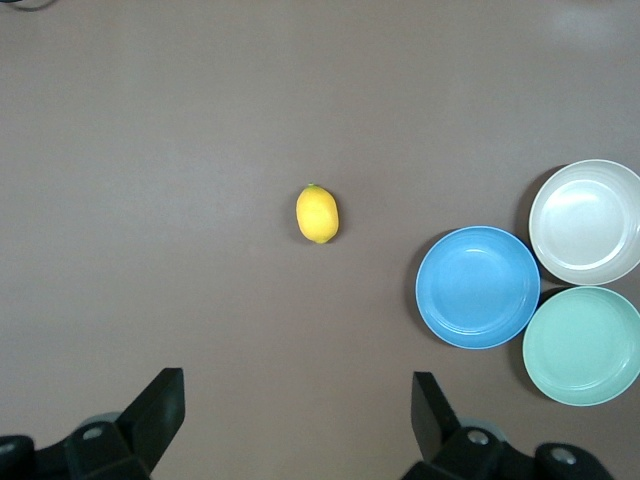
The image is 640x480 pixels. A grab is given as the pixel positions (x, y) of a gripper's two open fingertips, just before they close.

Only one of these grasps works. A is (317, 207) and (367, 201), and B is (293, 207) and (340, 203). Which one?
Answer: B

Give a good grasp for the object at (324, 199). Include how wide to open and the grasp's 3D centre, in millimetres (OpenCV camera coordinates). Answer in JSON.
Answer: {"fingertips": [[291, 214], [344, 213]], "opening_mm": 81, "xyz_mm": [-8, -47, 600]}

